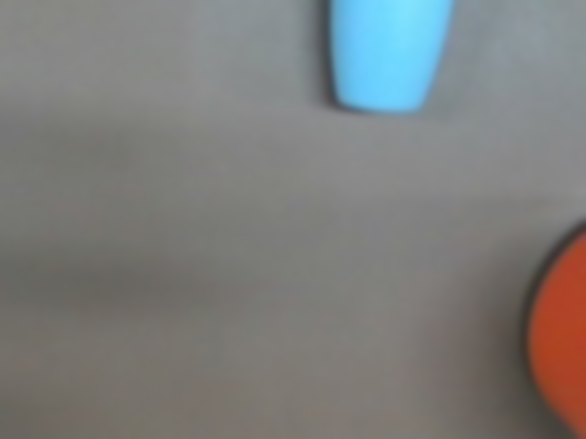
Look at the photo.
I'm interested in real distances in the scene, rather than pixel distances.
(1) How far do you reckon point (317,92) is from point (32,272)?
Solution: 234 mm.
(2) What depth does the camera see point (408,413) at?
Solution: 588 mm.
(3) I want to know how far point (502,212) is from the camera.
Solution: 562 mm.
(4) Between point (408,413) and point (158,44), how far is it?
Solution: 316 mm.
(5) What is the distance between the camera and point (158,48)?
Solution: 532 mm.
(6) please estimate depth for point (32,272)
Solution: 556 mm.
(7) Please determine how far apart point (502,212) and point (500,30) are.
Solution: 121 mm.
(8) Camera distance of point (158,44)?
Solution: 531 mm.
